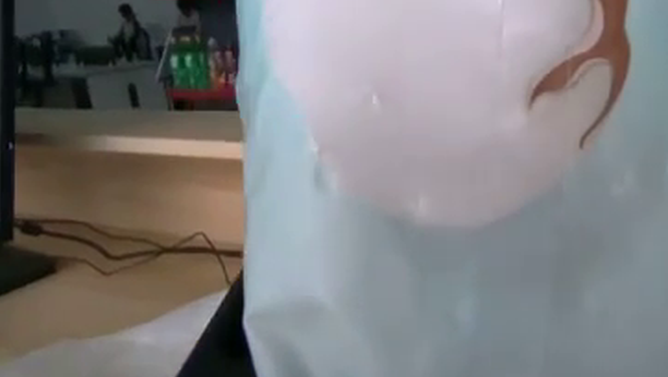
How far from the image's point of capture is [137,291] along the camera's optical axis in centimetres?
75.5

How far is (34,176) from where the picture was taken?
3.336 ft

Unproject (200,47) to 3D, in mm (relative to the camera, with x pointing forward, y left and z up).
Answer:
(2460, 505, 549)

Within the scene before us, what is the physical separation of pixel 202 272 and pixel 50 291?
7.28 inches

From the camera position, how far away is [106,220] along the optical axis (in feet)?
3.177

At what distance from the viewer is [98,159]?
0.913 meters

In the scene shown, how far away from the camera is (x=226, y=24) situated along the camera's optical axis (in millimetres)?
2682

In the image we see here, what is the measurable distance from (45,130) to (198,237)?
9.37 inches

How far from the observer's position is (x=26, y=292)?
2.619 feet

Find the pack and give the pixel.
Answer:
(477,145)

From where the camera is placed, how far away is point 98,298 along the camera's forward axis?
29.54 inches

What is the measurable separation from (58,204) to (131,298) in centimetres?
35.3

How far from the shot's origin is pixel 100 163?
914 mm

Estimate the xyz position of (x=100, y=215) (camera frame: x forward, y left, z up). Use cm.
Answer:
(96.7, 34.4, -4.1)
